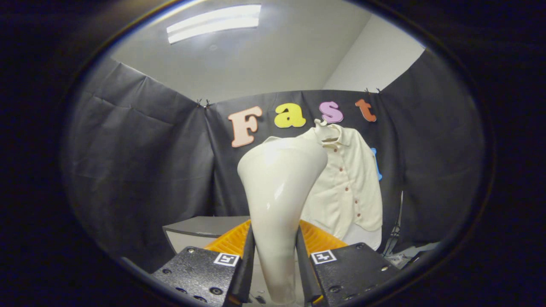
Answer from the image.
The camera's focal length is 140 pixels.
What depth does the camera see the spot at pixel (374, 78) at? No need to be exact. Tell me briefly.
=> Somewhere near 112 cm.
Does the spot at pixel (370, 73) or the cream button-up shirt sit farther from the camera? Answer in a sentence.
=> The spot at pixel (370, 73) is further away.
